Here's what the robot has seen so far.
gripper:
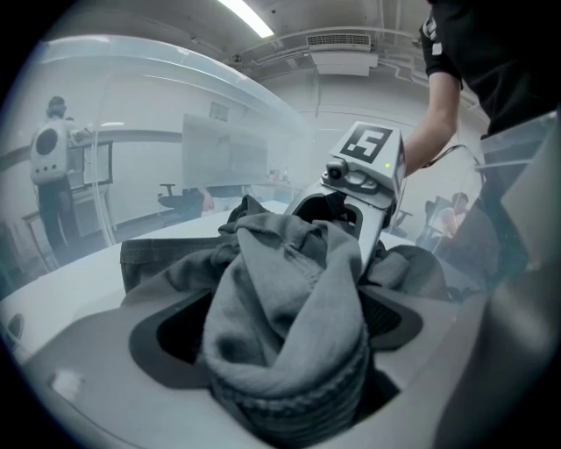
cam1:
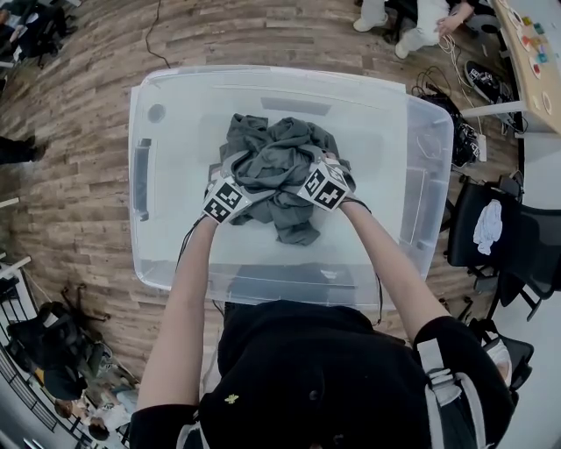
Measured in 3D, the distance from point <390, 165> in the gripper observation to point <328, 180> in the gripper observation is 7.6 cm.
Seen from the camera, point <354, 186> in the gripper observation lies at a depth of 14.1 cm.
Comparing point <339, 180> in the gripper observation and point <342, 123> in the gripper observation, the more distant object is point <342, 123> in the gripper observation.
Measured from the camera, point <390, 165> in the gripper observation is 10.3 cm away.
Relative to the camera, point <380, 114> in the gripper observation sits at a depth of 148.2 cm.
